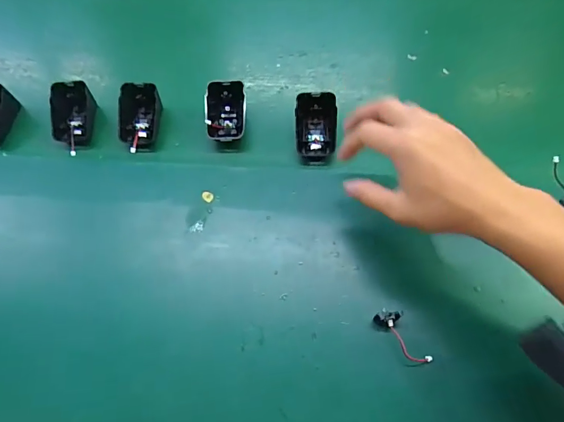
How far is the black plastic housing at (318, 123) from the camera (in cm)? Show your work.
Opposite edges: (315, 92), (315, 164)
Actual size ≈ 8.0 cm
Size in the image = 164 − 92 = 72 px
Focal length ≈ 390 px
Depth = focal length × actual size / size in the image = 390 × 8.0 / 72 = 43.3 cm
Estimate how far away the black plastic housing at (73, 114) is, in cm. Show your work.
Opposite edges: (68, 81), (73, 156)
Actual size ≈ 8.8 cm
Size in the image = √((73 − 68)² + (156 − 81)²) = 75 px
Depth = focal length × actual size / size in the image = 390 × 8.8 / 75 = 45.8 cm
